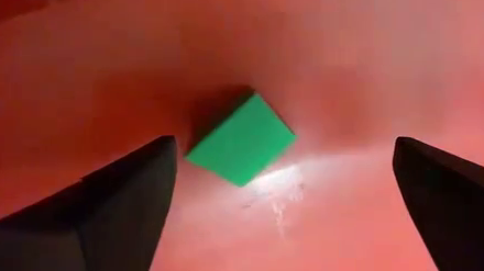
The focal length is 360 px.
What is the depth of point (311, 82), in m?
0.14
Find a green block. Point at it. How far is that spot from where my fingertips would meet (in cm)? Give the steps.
Where the fingertips would meet: at (287, 152), depth ≈ 11.0 cm
Green block: at (252, 137), depth ≈ 13.1 cm
Ahead = object depth - fingertip depth = 13.1 - 11.0 = 2.1 cm
Right of the fingertips ≈ -1.1 cm
Down from the fingertips ≈ -0.2 cm
Total distance = sqrt(ahead^2 + right^2 + down^2) = sqrt(2.1^2 + (-1.1)^2 + (-0.2)^2) = 2.4 cm
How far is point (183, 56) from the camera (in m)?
0.14
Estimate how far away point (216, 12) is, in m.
0.14
